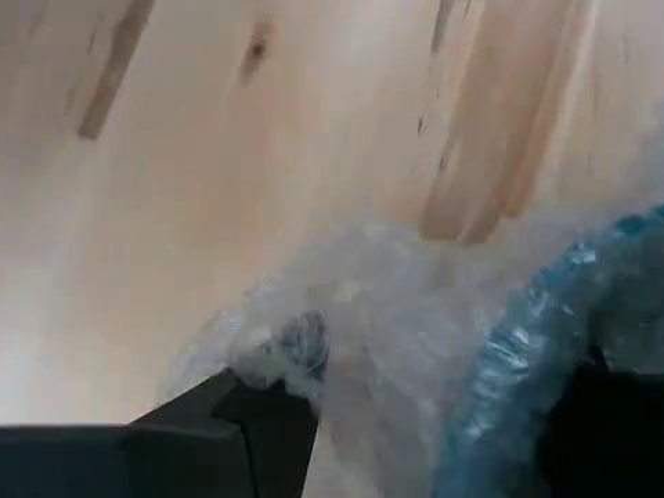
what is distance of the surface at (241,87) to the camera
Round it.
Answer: It's roughly 7 in from the lens.
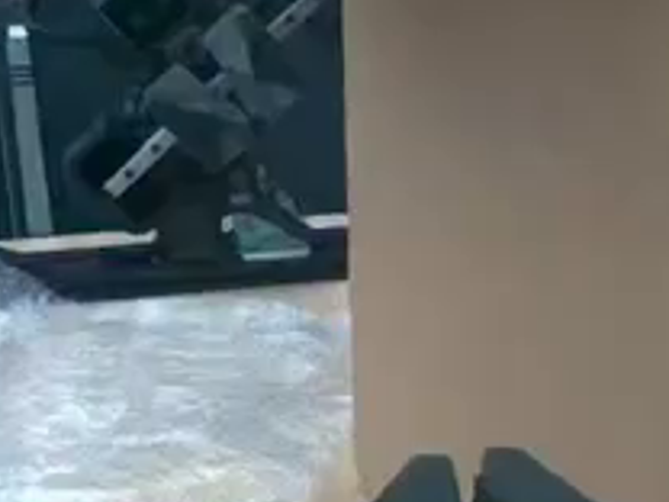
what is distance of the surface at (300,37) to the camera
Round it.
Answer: It's roughly 25 in from the lens.
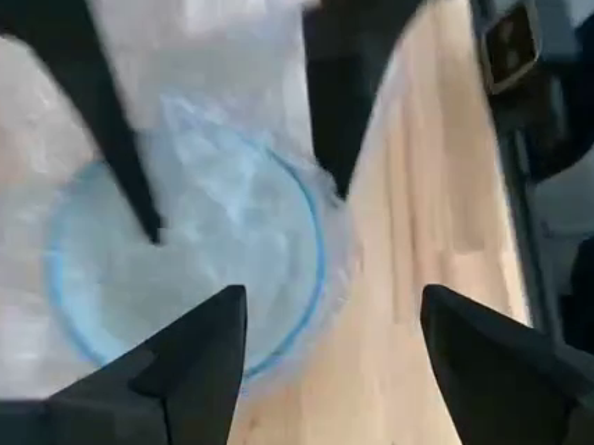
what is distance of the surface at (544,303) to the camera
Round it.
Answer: It's roughly 11 in from the lens.
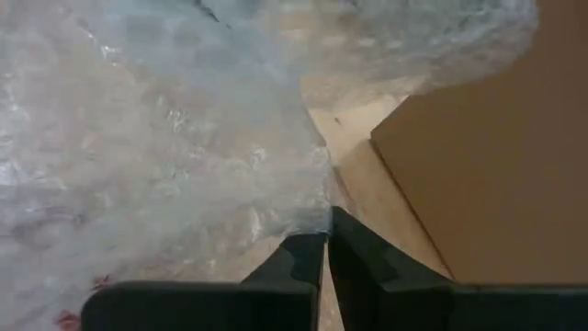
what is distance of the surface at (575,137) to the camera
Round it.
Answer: It's roughly 8 in from the lens.
